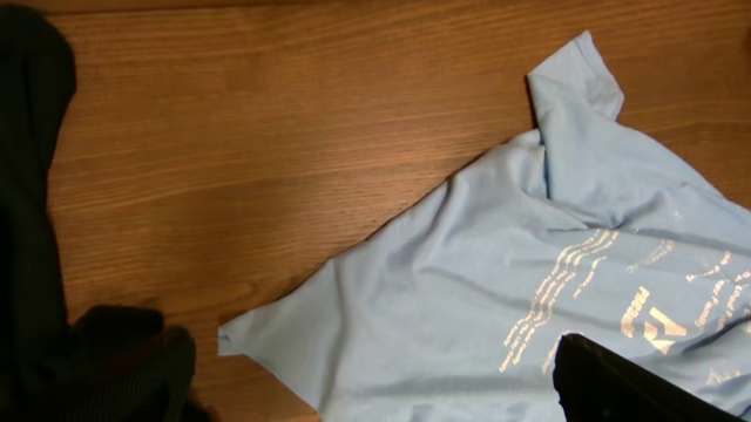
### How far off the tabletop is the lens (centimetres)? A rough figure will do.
35

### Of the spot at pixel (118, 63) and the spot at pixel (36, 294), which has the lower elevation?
spot at pixel (118, 63)

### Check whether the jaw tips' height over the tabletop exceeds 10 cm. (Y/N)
Y

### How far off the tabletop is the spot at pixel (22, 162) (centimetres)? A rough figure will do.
2

